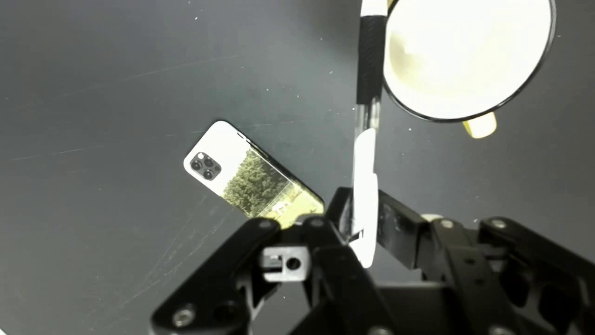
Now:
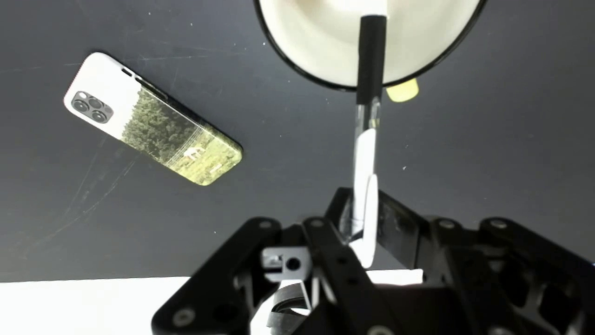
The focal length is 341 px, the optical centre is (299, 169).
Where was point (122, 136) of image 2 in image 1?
[223, 192]
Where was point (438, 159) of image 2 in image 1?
[507, 210]
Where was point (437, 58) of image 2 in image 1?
[514, 93]
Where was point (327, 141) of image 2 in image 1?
[401, 194]
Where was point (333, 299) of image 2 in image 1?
on the gripper
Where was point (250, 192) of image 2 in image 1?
hidden
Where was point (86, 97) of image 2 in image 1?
[203, 157]
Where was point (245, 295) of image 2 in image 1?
on the gripper
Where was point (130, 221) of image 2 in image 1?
hidden
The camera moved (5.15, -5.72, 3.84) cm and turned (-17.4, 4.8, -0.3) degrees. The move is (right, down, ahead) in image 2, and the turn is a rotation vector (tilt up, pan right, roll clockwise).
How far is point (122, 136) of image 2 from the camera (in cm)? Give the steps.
Same point in image 1: (223, 192)
Lens distortion: small
Corrected for the turn = (223, 192) rotated by (17.4, -4.8, 0.3) degrees = (190, 86)
Disparity in x = 190 - 122 = 68 px
Pixels from centre = 190 - 299 = -109 px
Depth = (focal length * move right - pixels from centre * move ahead) / disparity = (341 * 5.15 - (-109) * 3.84) / 68 = (1756.15 - (-418.56)) / 68 = 2174.71 / 68 = 32.0 cm
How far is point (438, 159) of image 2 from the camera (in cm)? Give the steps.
Same point in image 1: (507, 210)
Lens distortion: small
Corrected for the turn = (507, 210) rotated by (17.4, -4.8, 0.3) degrees = (471, 107)
Disparity in y = 107 - 159 = -52 px
Pixels from centre = 107 - 169 = -62 px
Depth = (focal length * move down - pixels from centre * move ahead) / disparity = (341 * (-5.72) - (-62) * 3.84) / (-52) = (-1950.52 - (-238.08)) / (-52) = -1712.44 / (-52) = 32.9 cm
